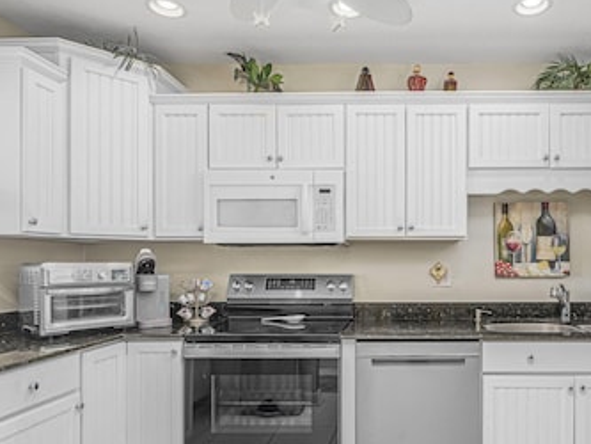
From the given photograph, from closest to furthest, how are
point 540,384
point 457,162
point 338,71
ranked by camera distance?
point 540,384 → point 457,162 → point 338,71

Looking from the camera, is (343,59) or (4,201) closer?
(4,201)

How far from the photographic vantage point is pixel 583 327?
2858mm

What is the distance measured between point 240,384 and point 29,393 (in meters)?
0.88

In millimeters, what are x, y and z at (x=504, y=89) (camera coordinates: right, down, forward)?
(1286, -815, 3253)

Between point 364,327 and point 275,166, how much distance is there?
1016 mm

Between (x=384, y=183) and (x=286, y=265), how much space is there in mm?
814

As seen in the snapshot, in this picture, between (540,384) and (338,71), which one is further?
(338,71)

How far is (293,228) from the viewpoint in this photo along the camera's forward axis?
3.05 m

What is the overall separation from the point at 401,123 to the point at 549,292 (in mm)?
1342

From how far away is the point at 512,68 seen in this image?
128 inches

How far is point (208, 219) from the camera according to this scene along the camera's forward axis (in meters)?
3.14

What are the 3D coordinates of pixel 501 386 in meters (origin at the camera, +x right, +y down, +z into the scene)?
(1.01, 0.81, 2.53)

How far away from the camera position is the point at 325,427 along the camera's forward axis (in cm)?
264

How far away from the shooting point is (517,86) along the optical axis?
3.24m

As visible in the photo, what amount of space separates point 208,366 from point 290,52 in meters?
1.83

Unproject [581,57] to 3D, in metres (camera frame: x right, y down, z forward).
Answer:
(1.68, -0.98, 3.06)

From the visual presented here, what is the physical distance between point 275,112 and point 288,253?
830 millimetres

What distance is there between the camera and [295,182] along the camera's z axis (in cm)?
307

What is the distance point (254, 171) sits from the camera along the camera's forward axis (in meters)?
3.15

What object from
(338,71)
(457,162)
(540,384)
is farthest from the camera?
(338,71)

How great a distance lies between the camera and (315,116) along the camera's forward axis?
10.3ft

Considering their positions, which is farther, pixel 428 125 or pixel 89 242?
pixel 89 242
